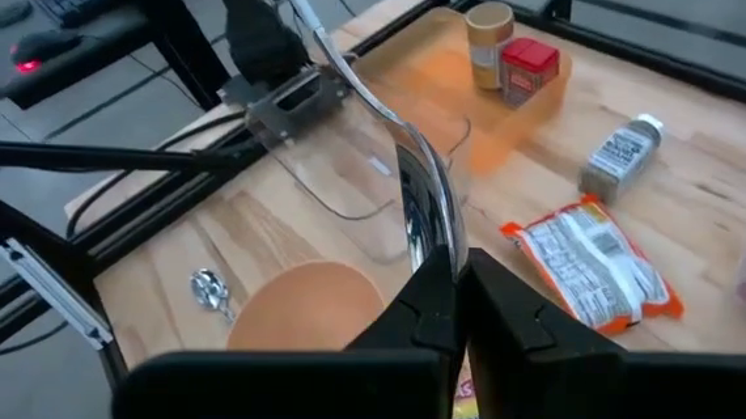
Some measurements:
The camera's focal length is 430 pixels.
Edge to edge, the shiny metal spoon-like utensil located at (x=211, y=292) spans 37 mm.
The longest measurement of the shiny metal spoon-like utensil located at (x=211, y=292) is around 60 mm.
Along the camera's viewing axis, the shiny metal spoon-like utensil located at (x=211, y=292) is 492 mm out.
